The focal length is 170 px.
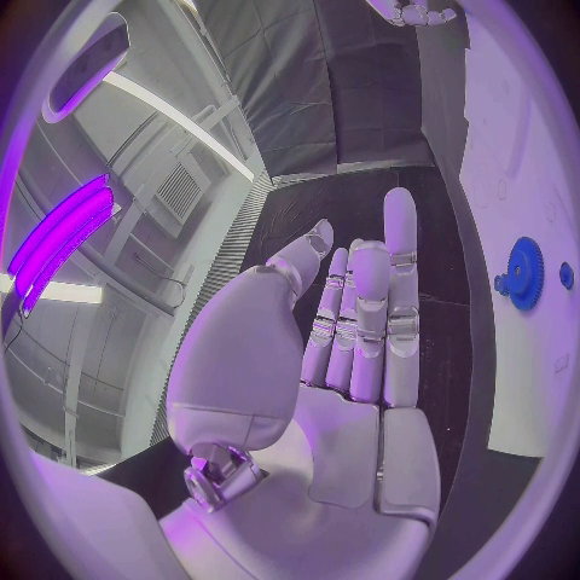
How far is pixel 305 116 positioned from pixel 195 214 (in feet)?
4.94

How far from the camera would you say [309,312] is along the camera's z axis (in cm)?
76.5

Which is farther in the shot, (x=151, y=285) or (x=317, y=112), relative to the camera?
(x=151, y=285)

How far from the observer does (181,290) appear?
4.550 feet

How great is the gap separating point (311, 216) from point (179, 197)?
4.564 feet

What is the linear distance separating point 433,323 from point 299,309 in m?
0.64

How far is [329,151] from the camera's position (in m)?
1.05

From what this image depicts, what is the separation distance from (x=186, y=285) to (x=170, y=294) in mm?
282

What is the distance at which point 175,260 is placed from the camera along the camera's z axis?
1.63 metres

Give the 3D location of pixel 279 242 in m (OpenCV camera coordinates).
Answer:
(-0.089, -0.256, 1.050)

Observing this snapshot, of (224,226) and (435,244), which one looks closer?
(435,244)

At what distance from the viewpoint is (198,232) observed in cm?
165.7

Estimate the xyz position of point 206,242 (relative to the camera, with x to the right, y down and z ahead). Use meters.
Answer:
(-0.891, -0.400, 1.509)

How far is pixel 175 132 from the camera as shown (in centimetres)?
101.5

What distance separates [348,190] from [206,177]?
154.1cm

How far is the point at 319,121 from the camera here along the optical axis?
2.976ft

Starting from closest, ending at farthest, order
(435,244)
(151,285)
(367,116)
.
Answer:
(435,244) < (367,116) < (151,285)

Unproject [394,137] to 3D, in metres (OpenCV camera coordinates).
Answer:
(0.727, -0.888, 0.851)

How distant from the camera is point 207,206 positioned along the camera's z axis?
1.76 m

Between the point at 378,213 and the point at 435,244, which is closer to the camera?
the point at 435,244

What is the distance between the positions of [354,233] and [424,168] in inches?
28.81

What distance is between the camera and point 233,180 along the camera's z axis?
73.10 inches

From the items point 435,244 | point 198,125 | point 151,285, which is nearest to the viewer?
point 435,244
